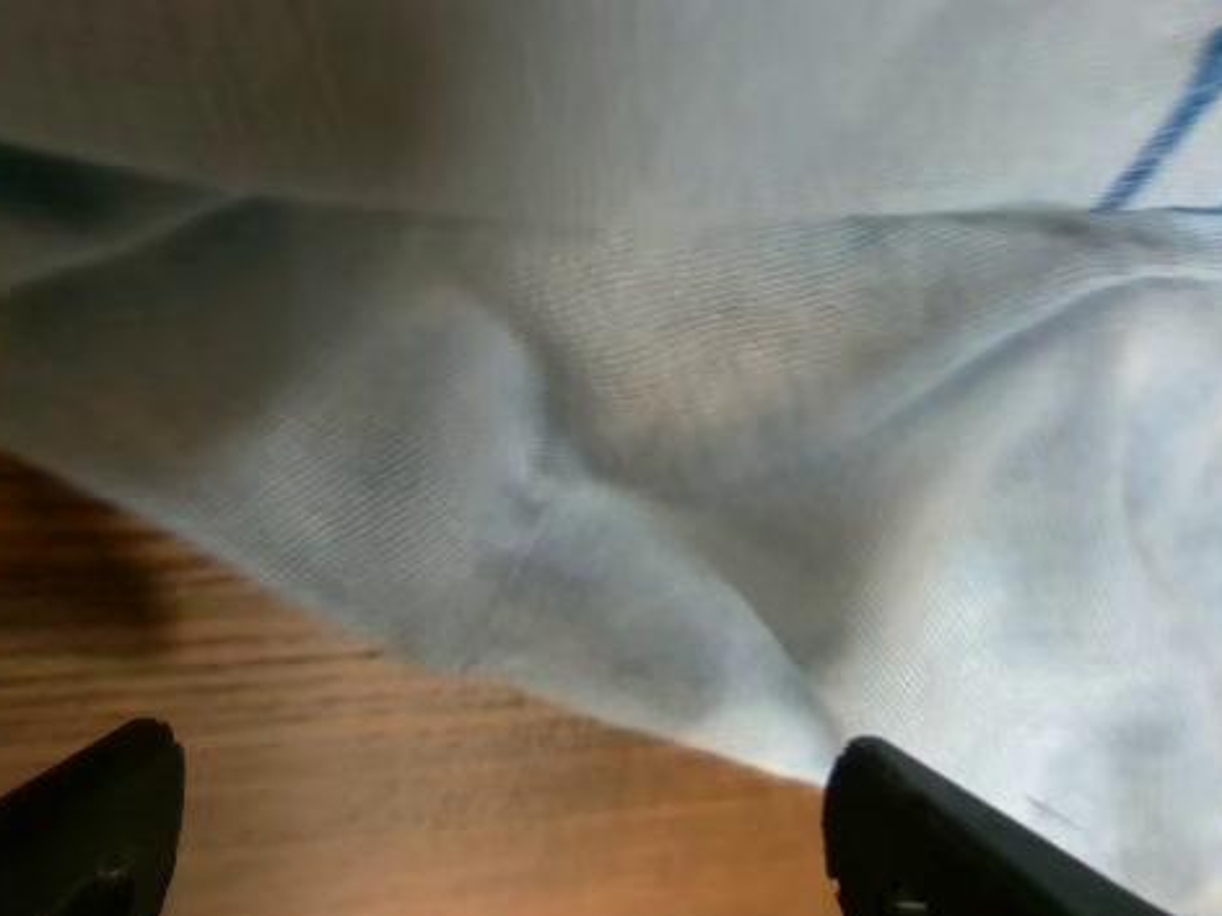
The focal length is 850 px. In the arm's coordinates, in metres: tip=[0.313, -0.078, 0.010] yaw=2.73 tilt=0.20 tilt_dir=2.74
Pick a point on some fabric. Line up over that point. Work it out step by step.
Fabric: pixel (639, 328)
Spot straight below the gripper: (472, 647)
Gap right in the image ~ 0.020 m
Gap up in the image ~ 0.045 m
Image right, in the arm's axes = (cos(yaw), sin(yaw)) = (cos(2.73), sin(2.73)) = (-0.916, 0.400)
Image up, in the arm's axes = (-sin(yaw), cos(yaw)) = (-0.400, -0.916)
Move = gap right * image right + gap up * image up = 0.020 * (-0.916, 0.400) + 0.045 * (-0.400, -0.916) = (-0.036, -0.033) m
Target = tip + move = (0.313, -0.078) + (-0.036, -0.033) = (0.277, -0.111) m
Length of the move = sqrt((-0.036)**2 + (-0.033)**2) = 0.049 m
Lined up before the move (within 0.02 m)? 0.049 >= 0.02, so no
